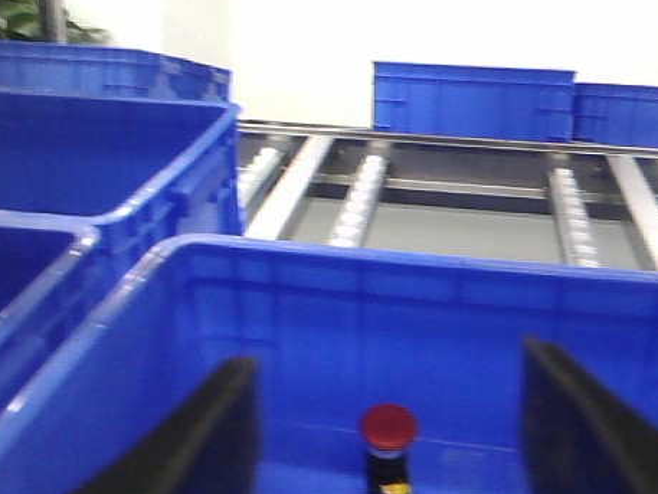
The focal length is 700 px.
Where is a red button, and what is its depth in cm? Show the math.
Location: (386, 425)
Edge pixels: (360, 427), (416, 427)
Apparent size = 416 - 360 = 56 px
Real size ≈ 3.6 cm
Depth = focal length * real size / apparent size = 700 * 3.6 / 56 = 45.0 cm
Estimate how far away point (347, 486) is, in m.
0.506
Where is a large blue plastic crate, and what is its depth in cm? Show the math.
Location: (425, 100)
Edge pixels: (375, 97), (572, 106)
Apparent size = sqrt((572 - 375)^2 + (106 - 97)^2) = 197 px
Real size ≈ 39.7 cm
Depth = focal length * real size / apparent size = 700 * 39.7 / 197 = 141.1 cm
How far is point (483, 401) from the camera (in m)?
0.517
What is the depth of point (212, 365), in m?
0.541
